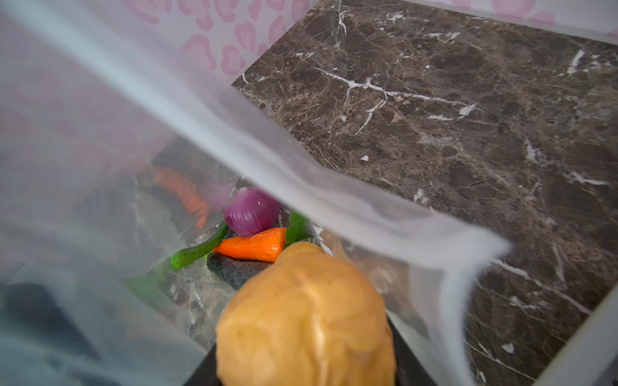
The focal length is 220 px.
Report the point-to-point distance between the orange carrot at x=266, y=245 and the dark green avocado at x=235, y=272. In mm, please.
approximately 51 mm
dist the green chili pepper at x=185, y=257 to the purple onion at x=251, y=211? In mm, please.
approximately 100 mm
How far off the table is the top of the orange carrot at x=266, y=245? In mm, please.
approximately 59 mm
